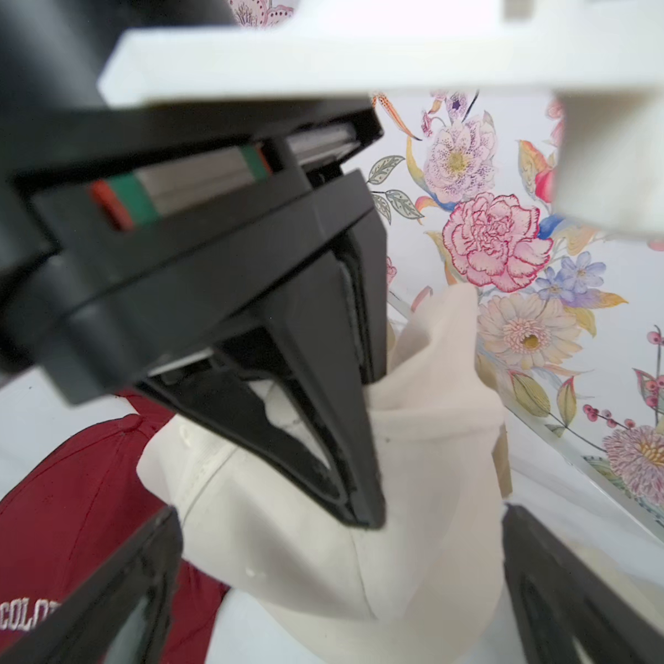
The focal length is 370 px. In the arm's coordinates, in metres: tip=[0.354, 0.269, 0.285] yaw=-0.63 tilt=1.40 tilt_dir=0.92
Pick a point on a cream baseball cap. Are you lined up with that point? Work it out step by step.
Cream baseball cap: at (340, 563)
Where the gripper would land if lowered straight down: (343, 530)
Error right in the image ≈ 0.004 m
Error up in the image ≈ 0.003 m
Image right, in the arm's axes = (cos(yaw), sin(yaw)) = (cos(-0.63), sin(-0.63)) = (0.808, -0.589)
Image up, in the arm's axes = (-sin(yaw), cos(yaw)) = (0.589, 0.808)
Move = error right · image right + error up · image up = 0.004 · (0.808, -0.589) + 0.003 · (0.589, 0.808) = (0.005, 0.000) m
New position = tip + move = (0.354, 0.269) + (0.005, 0.000) = (0.359, 0.269) m
Length of the move = √(0.005² + 0.000²) = 0.005 m
Lined up (within 0.02 m)? 0.005 < 0.02, so yes
